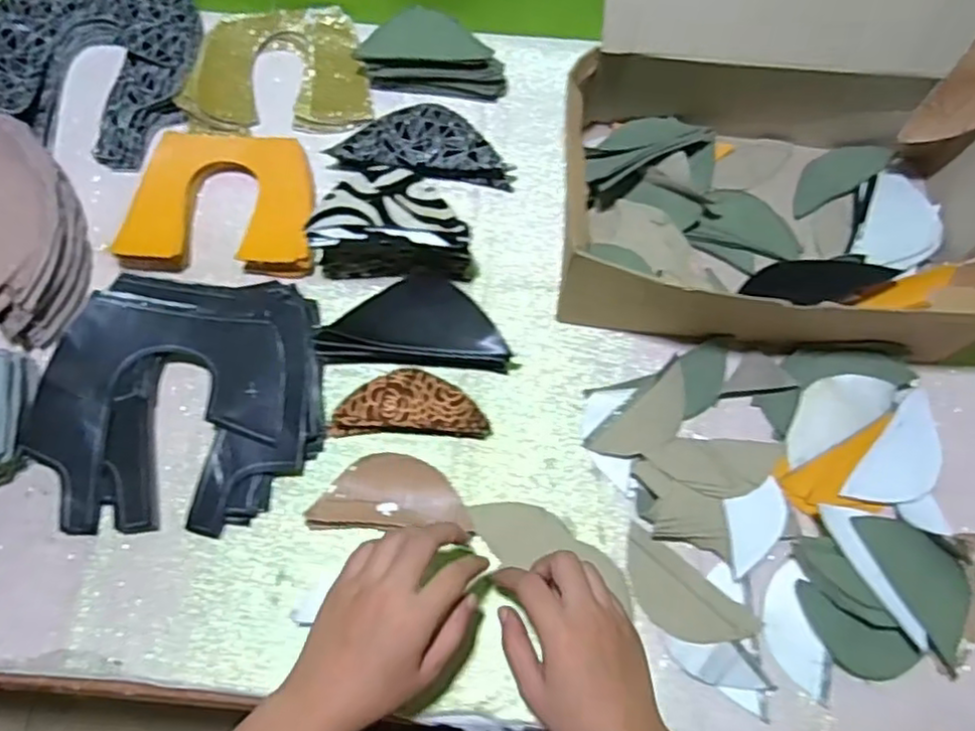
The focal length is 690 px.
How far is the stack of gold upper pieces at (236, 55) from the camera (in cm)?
64.1
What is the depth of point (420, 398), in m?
0.53
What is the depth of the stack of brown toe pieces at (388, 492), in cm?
51.5
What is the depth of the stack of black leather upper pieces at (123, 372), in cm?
52.4
